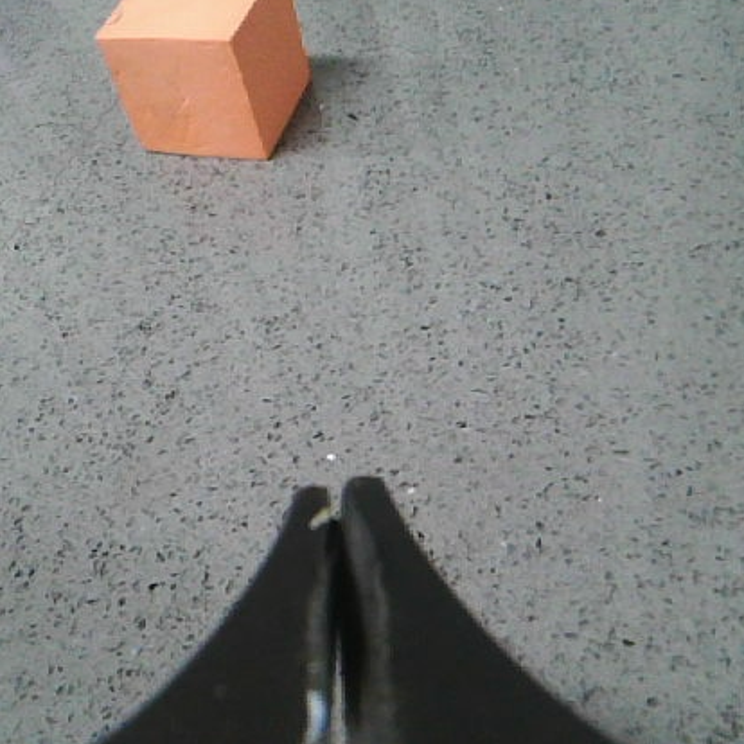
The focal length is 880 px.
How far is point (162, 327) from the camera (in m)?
0.327
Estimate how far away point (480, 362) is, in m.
0.290
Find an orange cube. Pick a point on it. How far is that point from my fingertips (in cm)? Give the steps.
Where the fingertips would meet: pixel (358, 550), depth ≈ 11.7 cm
Orange cube: pixel (203, 51), depth ≈ 34.3 cm
Ahead = object depth - fingertip depth = 34.3 - 11.7 = 22.6 cm
Right of the fingertips ≈ -5.4 cm
Down from the fingertips ≈ -13.1 cm
Straight-line distance = √(ahead² + right² + down²) = √(22.6² + (-5.4)² + (-13.1)²) = 26.7 cm
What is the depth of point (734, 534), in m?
0.238
